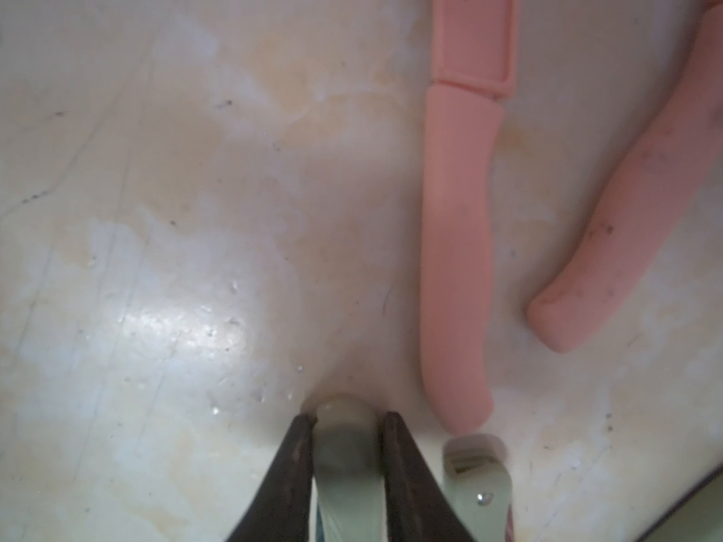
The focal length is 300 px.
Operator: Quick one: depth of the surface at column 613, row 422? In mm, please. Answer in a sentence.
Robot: The range from the camera to the surface at column 613, row 422 is 114 mm.
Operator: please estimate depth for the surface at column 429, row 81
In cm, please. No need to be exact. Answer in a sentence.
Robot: Looking through the camera, the surface at column 429, row 81 is about 8 cm away.
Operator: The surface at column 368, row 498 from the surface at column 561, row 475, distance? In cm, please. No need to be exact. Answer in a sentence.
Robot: The direct distance between the surface at column 368, row 498 and the surface at column 561, row 475 works out to 8 cm.
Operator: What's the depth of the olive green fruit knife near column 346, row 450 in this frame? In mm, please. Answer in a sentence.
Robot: The olive green fruit knife near column 346, row 450 appears at a camera distance of 85 mm.
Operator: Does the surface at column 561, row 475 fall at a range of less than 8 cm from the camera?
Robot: No.
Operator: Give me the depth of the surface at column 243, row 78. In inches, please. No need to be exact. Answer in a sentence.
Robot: The depth of the surface at column 243, row 78 is 3 in.
